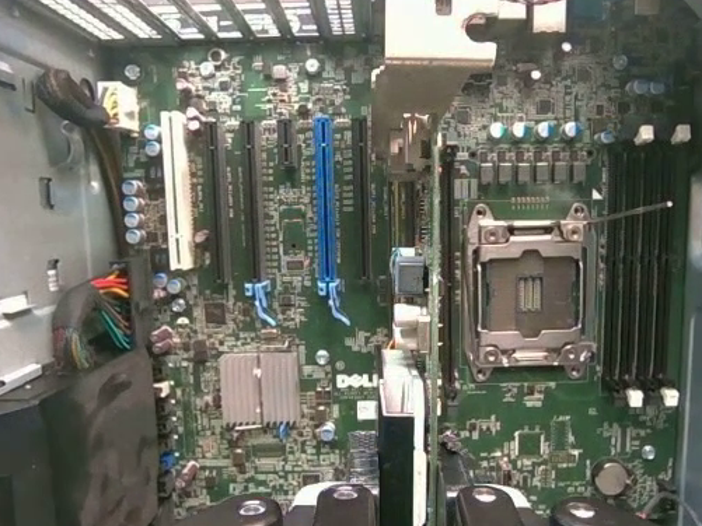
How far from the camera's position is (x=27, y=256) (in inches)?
9.73

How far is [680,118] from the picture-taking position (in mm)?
299

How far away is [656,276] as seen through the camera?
30.9 cm

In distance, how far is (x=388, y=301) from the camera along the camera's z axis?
0.317 m

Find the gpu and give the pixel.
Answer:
(402, 469)

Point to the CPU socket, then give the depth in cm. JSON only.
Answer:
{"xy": [533, 288], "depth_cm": 31.2}

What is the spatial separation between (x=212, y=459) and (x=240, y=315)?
90mm

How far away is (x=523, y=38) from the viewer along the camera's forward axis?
300 mm

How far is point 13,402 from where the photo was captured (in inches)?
8.37

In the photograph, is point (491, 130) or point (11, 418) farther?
point (491, 130)

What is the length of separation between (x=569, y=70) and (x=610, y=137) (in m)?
0.044

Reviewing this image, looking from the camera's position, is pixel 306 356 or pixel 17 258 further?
pixel 306 356

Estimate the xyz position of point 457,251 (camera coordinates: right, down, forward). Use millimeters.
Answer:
(61, -7, 312)

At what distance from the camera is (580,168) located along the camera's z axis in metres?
0.304

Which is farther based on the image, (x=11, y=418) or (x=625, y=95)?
(x=625, y=95)

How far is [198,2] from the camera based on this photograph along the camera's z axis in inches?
10.04

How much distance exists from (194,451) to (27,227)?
0.527 feet

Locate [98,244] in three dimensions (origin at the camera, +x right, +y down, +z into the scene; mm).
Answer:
(-136, -10, 305)

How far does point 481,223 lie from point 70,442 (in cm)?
22.7
